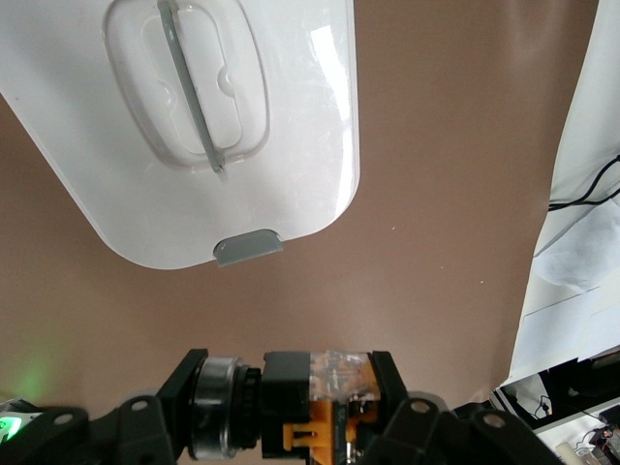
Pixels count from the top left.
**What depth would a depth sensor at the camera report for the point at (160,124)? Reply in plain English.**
Close to 10.7 inches.

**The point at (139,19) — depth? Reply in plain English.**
I'd estimate 9.0 inches.

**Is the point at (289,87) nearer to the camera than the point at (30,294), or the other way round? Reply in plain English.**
It looks like the point at (289,87) is nearer.

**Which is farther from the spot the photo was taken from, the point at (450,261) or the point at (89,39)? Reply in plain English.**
The farther one is the point at (450,261).

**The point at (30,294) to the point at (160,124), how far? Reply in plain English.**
About 16.1 inches.

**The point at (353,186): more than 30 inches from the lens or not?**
No

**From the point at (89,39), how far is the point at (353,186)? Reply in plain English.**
~9.0 inches

